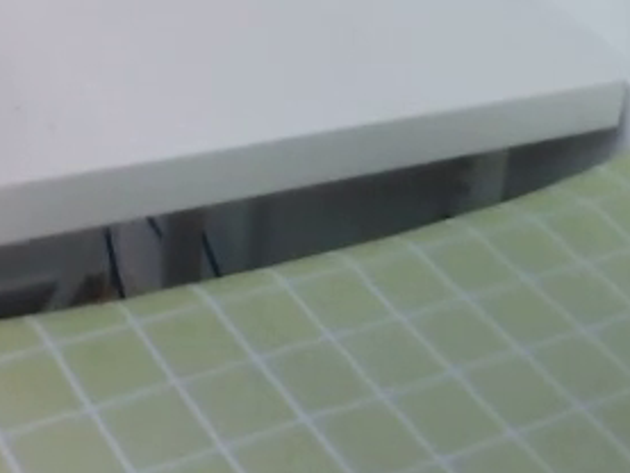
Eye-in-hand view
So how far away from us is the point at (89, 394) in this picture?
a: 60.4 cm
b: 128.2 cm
a: 60.4 cm
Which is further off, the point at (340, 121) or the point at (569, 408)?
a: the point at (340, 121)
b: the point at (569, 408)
a: the point at (340, 121)
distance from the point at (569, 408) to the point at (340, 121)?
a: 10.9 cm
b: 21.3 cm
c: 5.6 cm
b: 21.3 cm
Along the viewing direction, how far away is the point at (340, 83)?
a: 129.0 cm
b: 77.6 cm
b: 77.6 cm
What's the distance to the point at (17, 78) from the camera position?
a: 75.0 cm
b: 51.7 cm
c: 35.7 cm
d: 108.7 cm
a: 75.0 cm
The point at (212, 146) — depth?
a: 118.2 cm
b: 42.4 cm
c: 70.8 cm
c: 70.8 cm
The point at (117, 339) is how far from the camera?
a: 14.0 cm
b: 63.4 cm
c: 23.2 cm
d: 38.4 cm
b: 63.4 cm
